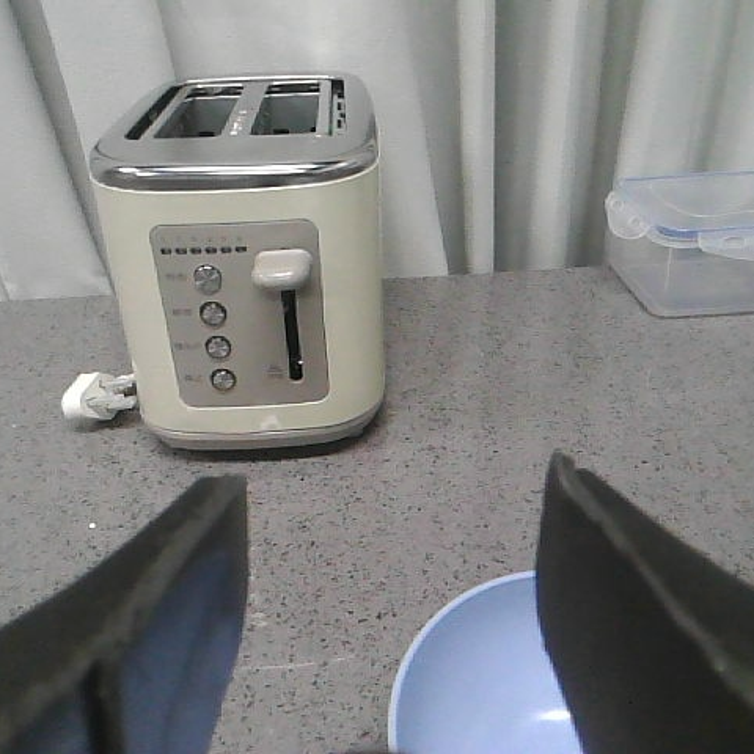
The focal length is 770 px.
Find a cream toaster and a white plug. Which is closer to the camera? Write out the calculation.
Cream toaster: pixel (236, 184), depth ≈ 37.3 cm
White plug: pixel (96, 396), depth ≈ 48.8 cm
Compare the depths: 37.3 < 48.8
Closer to the camera: cream toaster
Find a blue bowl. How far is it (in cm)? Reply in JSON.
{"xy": [476, 690], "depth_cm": 29.9}
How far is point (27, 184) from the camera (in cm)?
62.0
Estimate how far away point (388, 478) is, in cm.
44.6
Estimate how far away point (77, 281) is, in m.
0.665
